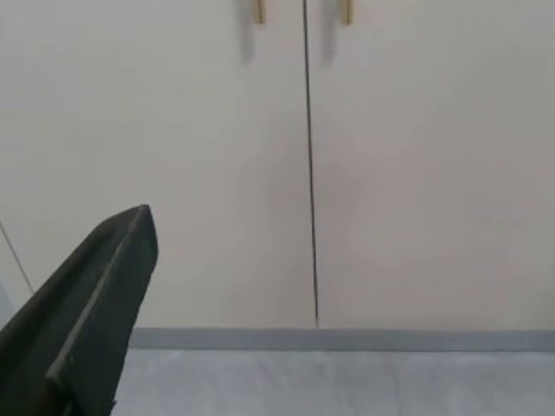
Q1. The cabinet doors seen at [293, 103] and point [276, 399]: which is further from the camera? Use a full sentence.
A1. Between the cabinet doors seen at [293, 103] and point [276, 399], the object deeper in the scene is point [276, 399].

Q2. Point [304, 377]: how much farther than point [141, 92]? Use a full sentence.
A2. The depth gap between point [141, 92] and the farther point [304, 377] is 29.2 centimeters.

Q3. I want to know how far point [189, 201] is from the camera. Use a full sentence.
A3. The depth of point [189, 201] is 72.7 centimeters.

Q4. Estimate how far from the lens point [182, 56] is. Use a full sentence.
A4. Point [182, 56] is at a depth of 60.9 centimeters.

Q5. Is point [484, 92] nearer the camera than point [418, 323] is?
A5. Yes

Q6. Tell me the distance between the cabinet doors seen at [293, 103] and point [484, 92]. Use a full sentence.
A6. The 3D distance between the cabinet doors seen at [293, 103] and point [484, 92] comes to 20.9 centimeters.

